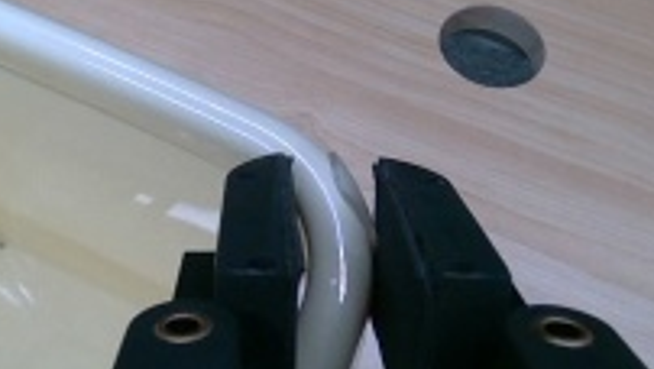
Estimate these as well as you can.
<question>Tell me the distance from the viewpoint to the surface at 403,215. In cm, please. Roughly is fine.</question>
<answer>9 cm from the camera.</answer>
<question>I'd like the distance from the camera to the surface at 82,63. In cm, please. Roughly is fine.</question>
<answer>It's about 11 cm away.</answer>
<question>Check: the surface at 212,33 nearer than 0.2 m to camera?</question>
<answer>No.</answer>
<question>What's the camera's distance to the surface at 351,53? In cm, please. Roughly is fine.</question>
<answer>The camera is 33 cm from the surface at 351,53.</answer>
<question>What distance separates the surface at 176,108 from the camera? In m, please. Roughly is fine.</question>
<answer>The surface at 176,108 sits about 0.11 m away.</answer>
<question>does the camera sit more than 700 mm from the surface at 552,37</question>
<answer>No.</answer>
